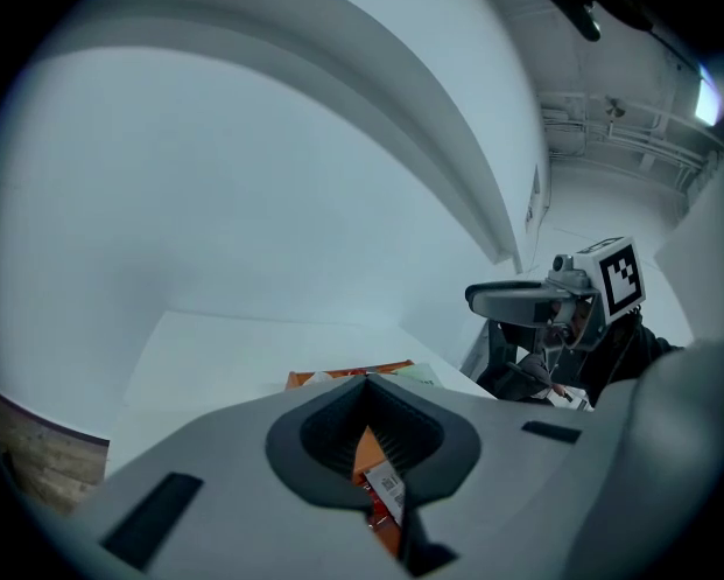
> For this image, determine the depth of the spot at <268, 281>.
40.8 centimetres
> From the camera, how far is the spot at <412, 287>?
74.0 centimetres
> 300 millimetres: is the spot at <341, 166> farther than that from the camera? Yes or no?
yes
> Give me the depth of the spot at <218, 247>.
31.6 centimetres
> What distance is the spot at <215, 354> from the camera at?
26.0 centimetres
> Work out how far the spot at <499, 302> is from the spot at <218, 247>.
48.8 centimetres
